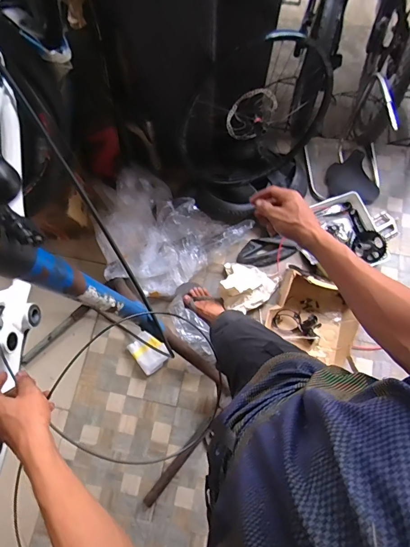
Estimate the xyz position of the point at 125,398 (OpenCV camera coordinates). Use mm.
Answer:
(-309, 481, 1374)

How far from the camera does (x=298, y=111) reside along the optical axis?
4.897 ft

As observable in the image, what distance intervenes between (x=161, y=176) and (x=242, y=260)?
1.585 feet

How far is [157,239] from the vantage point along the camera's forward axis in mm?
1448

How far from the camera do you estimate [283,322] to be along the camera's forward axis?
143.0cm

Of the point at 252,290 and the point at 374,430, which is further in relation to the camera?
the point at 252,290

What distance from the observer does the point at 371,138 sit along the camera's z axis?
160.5 centimetres

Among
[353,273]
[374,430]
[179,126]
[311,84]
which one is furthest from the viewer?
[311,84]

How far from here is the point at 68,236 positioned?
154.5cm

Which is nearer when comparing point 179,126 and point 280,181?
point 179,126

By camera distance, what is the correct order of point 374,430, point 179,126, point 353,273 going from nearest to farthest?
point 374,430, point 353,273, point 179,126

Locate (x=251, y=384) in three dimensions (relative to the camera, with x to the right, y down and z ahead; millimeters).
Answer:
(79, 189, 607)

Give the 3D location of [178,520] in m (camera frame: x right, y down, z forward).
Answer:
(-0.093, 0.870, 1.256)

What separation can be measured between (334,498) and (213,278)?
4.145ft

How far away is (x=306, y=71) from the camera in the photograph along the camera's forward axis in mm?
1417

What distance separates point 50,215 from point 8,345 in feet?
2.933

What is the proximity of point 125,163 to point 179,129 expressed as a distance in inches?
15.49

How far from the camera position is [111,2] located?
0.908 metres

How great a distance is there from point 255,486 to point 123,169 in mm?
1281

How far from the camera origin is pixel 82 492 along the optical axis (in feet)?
1.410

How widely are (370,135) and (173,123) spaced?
95.7 cm

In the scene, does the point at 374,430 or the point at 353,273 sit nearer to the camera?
the point at 374,430

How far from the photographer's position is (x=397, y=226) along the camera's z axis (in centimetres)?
153.7
